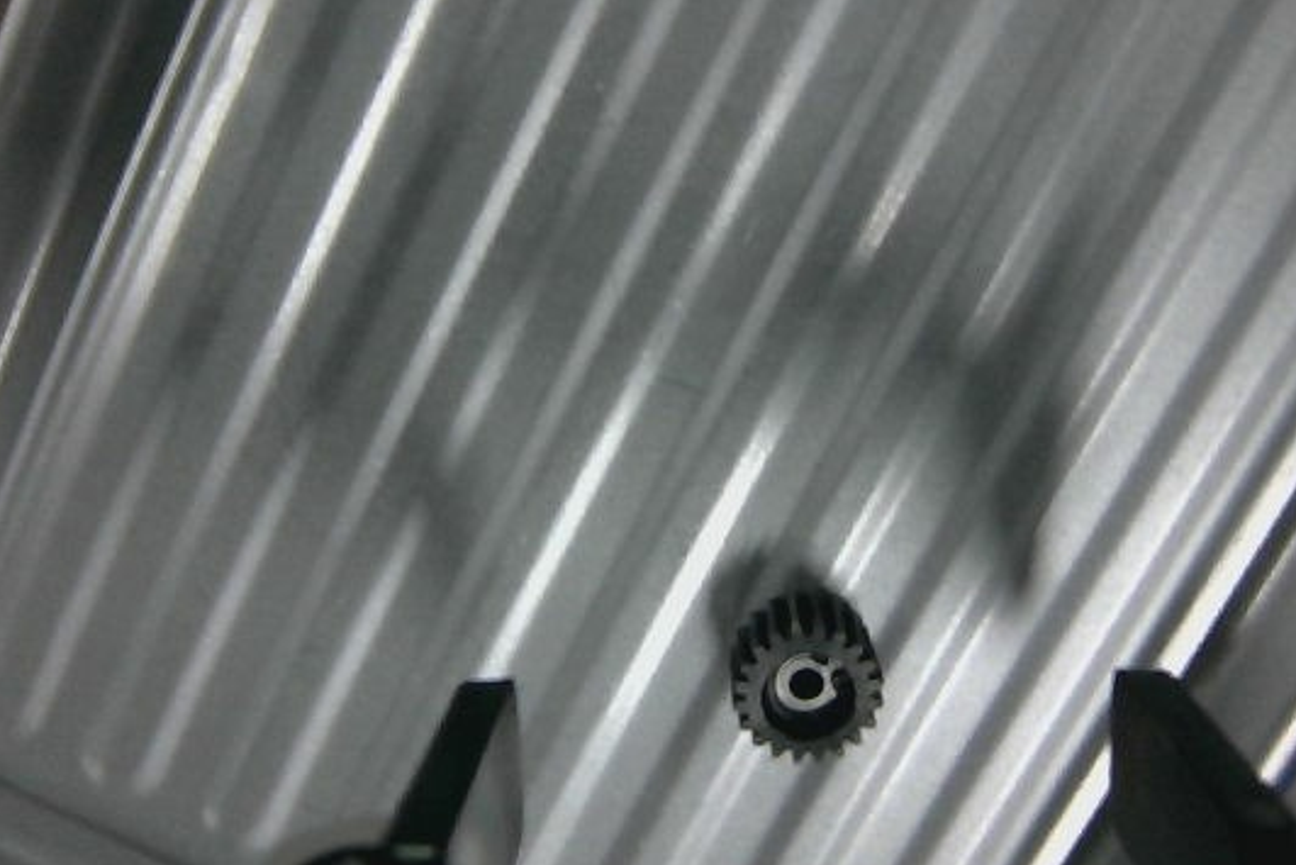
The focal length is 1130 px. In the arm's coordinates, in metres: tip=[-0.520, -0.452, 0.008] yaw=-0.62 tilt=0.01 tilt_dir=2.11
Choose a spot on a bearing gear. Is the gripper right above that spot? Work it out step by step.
Bearing gear: pixel (805, 661)
Spot straight below the gripper: (808, 704)
Error right in the image ~ -0.001 m
Error up in the image ~ 0.007 m
Image right, in the arm's axes = (cos(yaw), sin(yaw)) = (cos(-0.62), sin(-0.62)) = (0.814, -0.581)
Image up, in the arm's axes = (-sin(yaw), cos(yaw)) = (0.581, 0.814)
Move = error right * image right + error up * image up = -0.001 * (0.814, -0.581) + 0.007 * (0.581, 0.814) = (0.003, 0.006) m
New position = tip + move = (-0.520, -0.452) + (0.003, 0.006) = (-0.517, -0.446) m
Length of the move = sqrt(0.003**2 + 0.006**2) = 0.007 m
Lined up (within 0.02 m)? 0.007 < 0.02, so yes
